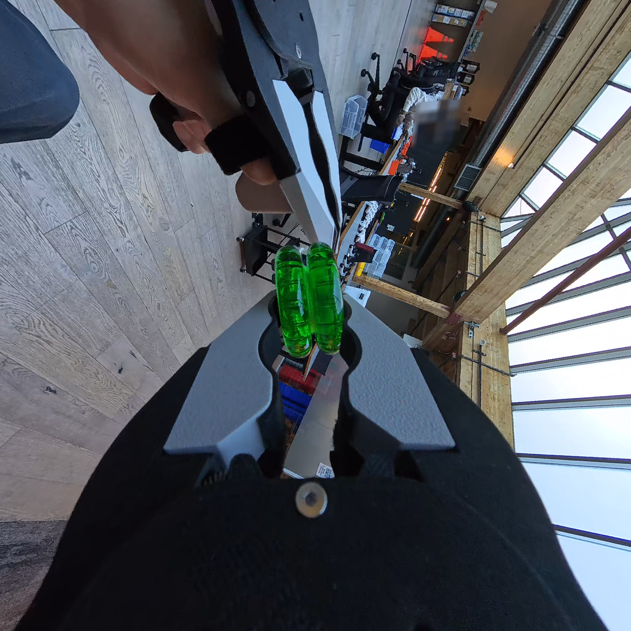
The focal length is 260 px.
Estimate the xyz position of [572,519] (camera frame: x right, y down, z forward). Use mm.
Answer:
(3152, 2503, 3249)

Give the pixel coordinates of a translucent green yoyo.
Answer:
(309, 300)

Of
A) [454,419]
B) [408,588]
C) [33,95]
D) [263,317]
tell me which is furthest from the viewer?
[33,95]

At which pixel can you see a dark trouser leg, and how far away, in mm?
(31,85), 327 mm

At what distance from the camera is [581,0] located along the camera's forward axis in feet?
16.02

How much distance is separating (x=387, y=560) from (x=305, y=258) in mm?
2318

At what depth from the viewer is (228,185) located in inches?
66.16

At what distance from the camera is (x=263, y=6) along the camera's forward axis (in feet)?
0.38

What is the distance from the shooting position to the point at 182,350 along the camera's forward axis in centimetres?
193.7

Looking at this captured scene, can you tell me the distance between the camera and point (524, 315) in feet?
15.84

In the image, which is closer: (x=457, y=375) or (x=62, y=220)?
(x=62, y=220)

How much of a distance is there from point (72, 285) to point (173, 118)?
1.21 meters

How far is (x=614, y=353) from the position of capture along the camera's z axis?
154.73 inches

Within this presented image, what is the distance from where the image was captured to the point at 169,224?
136.4cm

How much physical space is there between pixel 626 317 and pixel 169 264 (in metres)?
6.36

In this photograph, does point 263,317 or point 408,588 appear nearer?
point 408,588

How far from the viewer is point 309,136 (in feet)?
0.55

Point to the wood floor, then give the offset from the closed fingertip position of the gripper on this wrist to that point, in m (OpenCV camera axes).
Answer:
(102, 273), offset (-0.905, -0.167, 0.975)

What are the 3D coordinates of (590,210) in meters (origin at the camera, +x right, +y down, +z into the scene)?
(3.527, -1.346, 3.392)

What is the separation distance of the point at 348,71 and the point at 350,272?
101.64 inches
